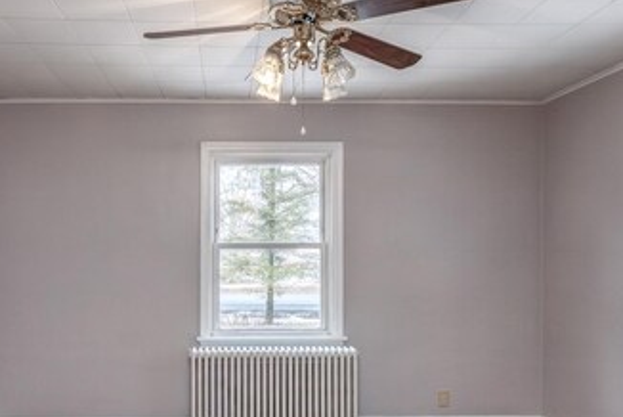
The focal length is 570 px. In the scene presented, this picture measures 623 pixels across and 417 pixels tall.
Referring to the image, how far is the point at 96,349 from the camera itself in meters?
4.08

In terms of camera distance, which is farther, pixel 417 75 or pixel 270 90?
pixel 417 75

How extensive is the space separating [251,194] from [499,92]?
1.94 meters

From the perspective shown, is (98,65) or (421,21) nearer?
(421,21)

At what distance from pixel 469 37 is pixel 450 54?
26 cm

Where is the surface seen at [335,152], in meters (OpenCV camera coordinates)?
(0.17, -0.41, 4.33)

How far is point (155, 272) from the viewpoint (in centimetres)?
416

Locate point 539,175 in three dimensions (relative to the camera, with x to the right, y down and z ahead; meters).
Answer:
(1.72, -0.24, 4.45)

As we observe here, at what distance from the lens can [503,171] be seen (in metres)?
4.43

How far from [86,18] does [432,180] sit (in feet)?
8.67

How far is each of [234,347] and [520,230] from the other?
2325 millimetres

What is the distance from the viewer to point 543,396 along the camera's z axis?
14.1 ft

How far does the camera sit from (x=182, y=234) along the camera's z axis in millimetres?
4202

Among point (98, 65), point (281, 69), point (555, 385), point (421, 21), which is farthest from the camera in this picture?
point (555, 385)

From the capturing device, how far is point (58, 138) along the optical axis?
13.7 feet

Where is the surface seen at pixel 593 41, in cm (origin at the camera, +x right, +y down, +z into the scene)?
(151, -89, 323)

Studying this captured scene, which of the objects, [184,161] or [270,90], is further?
[184,161]

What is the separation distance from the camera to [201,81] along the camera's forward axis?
3.78 m

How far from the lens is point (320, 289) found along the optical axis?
433cm

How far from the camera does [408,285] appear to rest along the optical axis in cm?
431

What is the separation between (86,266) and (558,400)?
355cm

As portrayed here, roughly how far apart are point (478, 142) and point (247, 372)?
241cm

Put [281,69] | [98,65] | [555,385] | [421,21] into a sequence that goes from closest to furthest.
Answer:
[281,69] → [421,21] → [98,65] → [555,385]
